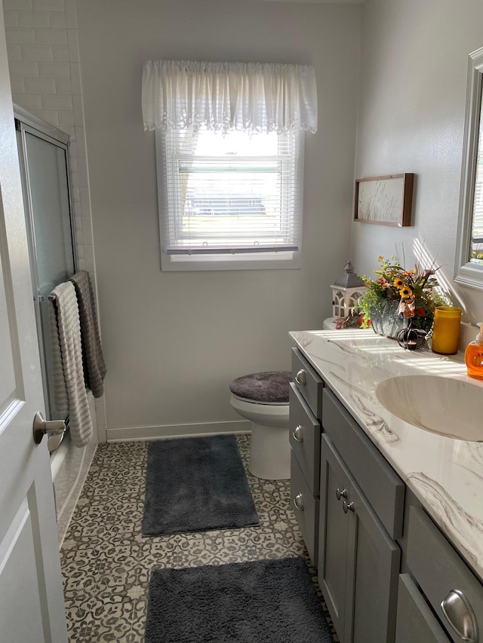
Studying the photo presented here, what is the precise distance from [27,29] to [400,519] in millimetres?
2819

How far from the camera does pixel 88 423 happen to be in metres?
2.38

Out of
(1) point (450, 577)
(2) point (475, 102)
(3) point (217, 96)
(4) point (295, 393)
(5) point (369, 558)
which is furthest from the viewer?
(3) point (217, 96)

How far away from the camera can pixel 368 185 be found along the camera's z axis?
8.97ft

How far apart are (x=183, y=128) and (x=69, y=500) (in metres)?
1.95

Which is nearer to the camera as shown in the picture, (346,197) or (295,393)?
(295,393)

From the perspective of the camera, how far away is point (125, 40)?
2711 mm

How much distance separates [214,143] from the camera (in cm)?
286

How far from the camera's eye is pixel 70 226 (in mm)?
2797

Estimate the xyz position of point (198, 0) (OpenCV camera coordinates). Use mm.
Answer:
(-221, -1666, 2699)

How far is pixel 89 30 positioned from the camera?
2.68 m

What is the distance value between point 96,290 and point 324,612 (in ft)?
6.52

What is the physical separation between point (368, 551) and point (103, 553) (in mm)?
1319

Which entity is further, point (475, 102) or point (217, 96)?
point (217, 96)

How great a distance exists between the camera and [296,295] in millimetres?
3127

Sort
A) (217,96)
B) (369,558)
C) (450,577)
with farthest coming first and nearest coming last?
(217,96), (369,558), (450,577)

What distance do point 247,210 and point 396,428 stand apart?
1.98m

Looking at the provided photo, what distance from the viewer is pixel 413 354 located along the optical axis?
1.83 meters

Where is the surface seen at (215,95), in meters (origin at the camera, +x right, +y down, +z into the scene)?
(-0.14, -1.19, 2.74)

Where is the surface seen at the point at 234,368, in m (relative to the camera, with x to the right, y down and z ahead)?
(-0.04, 0.29, 3.18)

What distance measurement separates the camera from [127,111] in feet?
9.14

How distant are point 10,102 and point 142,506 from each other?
6.36 ft

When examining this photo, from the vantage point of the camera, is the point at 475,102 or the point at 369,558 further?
the point at 475,102
